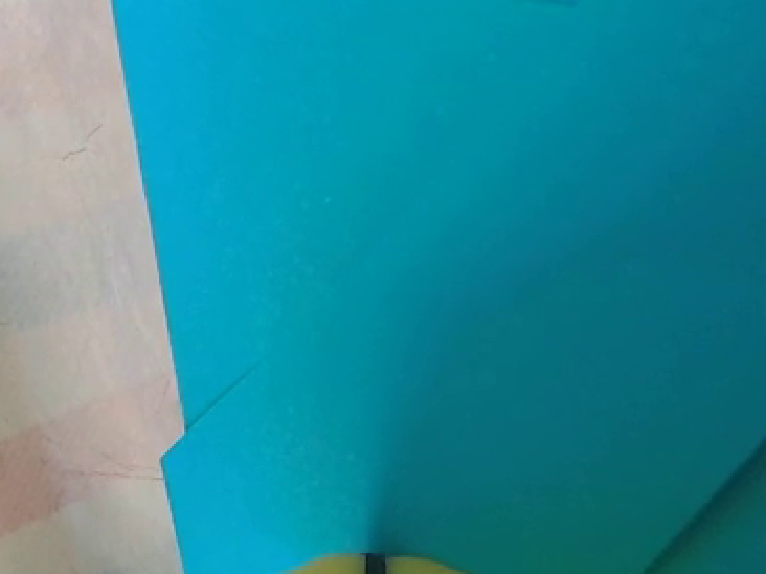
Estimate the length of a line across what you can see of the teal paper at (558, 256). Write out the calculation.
Real size ≈ 3.3 cm
Opposite edges: (436, 146), (763, 440)
Size in pixels = sqrt((763 - 436)^2 + (440 - 146)^2) = 440 px
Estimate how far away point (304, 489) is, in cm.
9.8
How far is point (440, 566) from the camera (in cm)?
8.5
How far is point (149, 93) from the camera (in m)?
0.093
